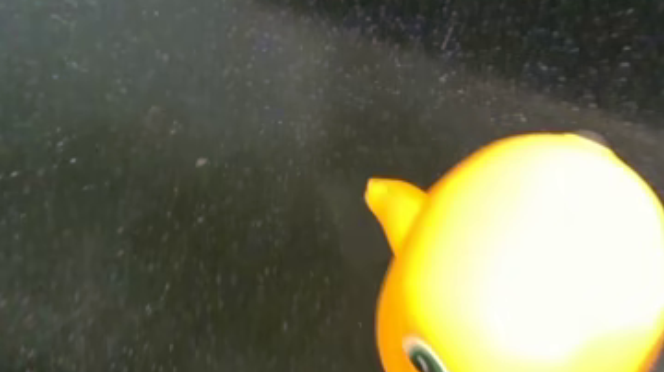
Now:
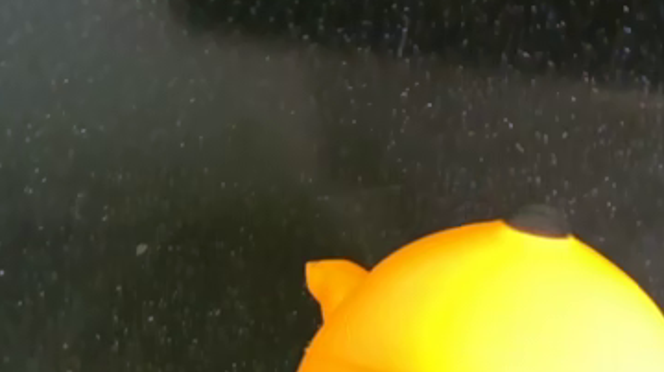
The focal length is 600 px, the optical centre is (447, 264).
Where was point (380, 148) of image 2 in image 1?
[416, 117]
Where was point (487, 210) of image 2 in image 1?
hidden
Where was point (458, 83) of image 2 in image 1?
[486, 79]
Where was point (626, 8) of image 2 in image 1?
[627, 47]
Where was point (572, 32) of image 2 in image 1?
[583, 57]
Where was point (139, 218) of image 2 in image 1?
[203, 136]
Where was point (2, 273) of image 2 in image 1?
[74, 160]
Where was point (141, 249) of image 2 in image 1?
[201, 162]
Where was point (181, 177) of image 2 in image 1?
[245, 110]
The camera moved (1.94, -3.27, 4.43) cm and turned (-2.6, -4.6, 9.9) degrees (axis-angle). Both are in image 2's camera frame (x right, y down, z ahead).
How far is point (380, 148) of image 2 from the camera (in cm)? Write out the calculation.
Match in image 1: (416, 117)
Lens distortion: small
With the camera's turn undone = (416, 117) rotated by (2.6, 4.6, -9.9) degrees = (436, 92)
Shift in x = 436 - 380 = 56 px
Pixels from centre = 436 - 447 = -11 px
Depth = (focal length * move right - pixels from centre * move ahead) / shift = (600 * 1.94 - (-11) * 4.43) / 56 = (1164 - (-48.73)) / 56 = 1212.73 / 56 = 21.7 cm
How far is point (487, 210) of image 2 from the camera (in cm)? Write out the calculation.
Match in image 1: hidden, so can't triangulate
Depth ≈ 20.6 cm
